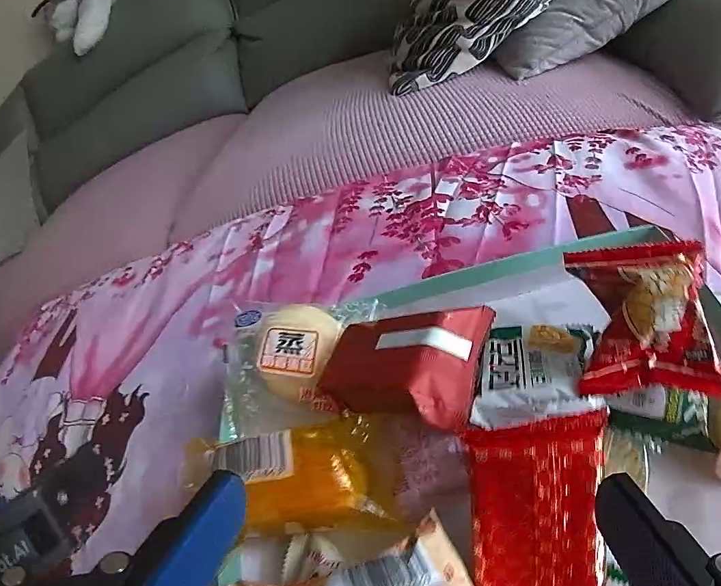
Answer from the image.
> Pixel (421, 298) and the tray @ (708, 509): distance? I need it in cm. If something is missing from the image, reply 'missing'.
20.1 cm.
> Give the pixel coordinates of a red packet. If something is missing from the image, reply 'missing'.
(536, 546)
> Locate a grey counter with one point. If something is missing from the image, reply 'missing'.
missing
